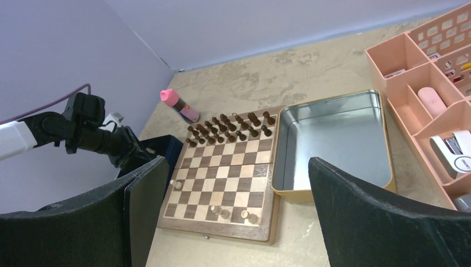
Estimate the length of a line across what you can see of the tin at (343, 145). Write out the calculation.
Actual size ≈ 19.2 cm
Endpoints: (273, 155), (387, 140)
Size in pixels = √((387 − 273)² + (155 − 140)²) = 115 px
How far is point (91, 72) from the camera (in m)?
0.765
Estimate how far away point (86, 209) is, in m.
0.072
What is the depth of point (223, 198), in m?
0.486
